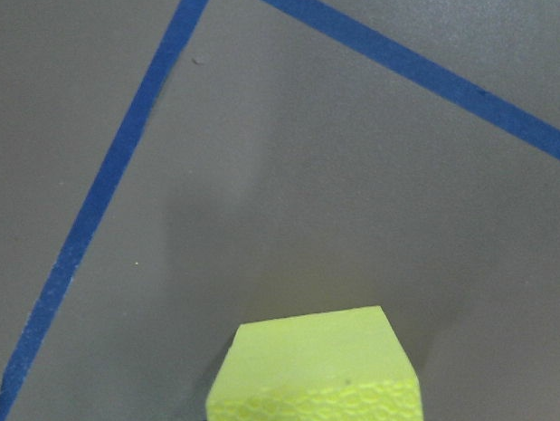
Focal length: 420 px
- Let me know the depth of the spot at pixel (45, 205). Give it in centimeters.
- approximately 17.8 centimeters
- Is the spot at pixel (217, 274) nearer than 14 centimeters to the camera or not? (yes/no)
- no
- Does the spot at pixel (497, 178) lie beyond 12 centimeters of the camera? (yes/no)
- yes
- 10 centimeters — is the spot at pixel (7, 234) closer than that to the camera? (yes/no)
- no
- What distance is the spot at pixel (356, 282) from the camera at (centimeters)?
- approximately 17.5 centimeters
- Need depth of the spot at pixel (259, 215) from the camera. Give it in centimeters.
- approximately 17.4 centimeters
- Is the spot at pixel (67, 77) more distant from the camera than 21 centimeters? (yes/no)
- no
